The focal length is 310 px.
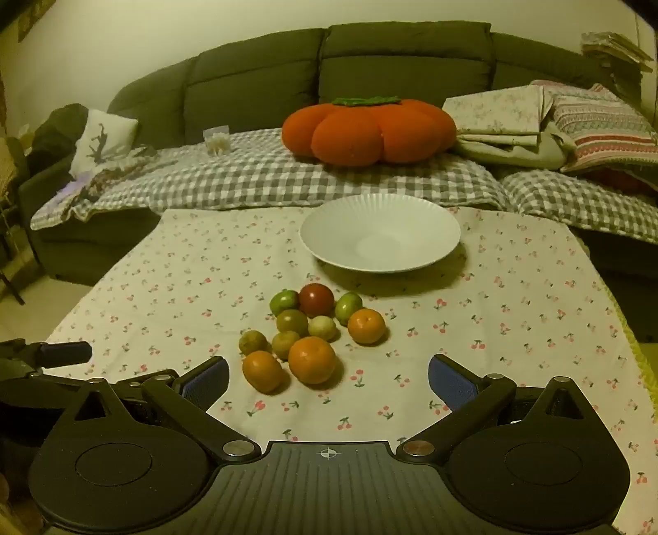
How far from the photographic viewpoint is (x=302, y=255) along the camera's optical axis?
0.417m

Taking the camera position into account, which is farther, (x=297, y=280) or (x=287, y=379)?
(x=297, y=280)

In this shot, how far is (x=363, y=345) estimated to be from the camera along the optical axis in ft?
0.944

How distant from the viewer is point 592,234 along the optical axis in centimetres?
41.6

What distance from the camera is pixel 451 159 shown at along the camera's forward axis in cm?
57.2

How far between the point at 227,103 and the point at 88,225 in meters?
0.658

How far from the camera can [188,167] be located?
639mm

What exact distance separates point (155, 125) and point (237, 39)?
51.1 cm

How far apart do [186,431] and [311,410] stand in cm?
18.9

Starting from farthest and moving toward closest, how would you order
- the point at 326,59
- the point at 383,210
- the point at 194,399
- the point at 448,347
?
the point at 326,59, the point at 383,210, the point at 448,347, the point at 194,399

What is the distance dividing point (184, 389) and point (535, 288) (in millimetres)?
380

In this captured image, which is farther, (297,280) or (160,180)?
(160,180)

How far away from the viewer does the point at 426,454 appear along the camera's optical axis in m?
0.055

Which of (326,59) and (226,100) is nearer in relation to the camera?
(326,59)

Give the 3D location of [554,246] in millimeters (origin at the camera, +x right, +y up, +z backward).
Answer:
(336, 58, -369)

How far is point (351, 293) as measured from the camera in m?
0.317

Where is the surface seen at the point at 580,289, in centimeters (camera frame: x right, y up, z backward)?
(32.1, -0.6, -29.8)

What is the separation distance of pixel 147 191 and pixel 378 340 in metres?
0.662

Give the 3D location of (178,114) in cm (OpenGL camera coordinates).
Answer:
(-62.7, 70.3, -101.6)

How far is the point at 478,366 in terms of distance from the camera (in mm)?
250

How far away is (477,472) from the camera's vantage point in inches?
1.80

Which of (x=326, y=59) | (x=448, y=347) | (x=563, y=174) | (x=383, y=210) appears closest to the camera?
(x=448, y=347)

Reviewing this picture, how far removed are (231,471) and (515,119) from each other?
2.439 ft
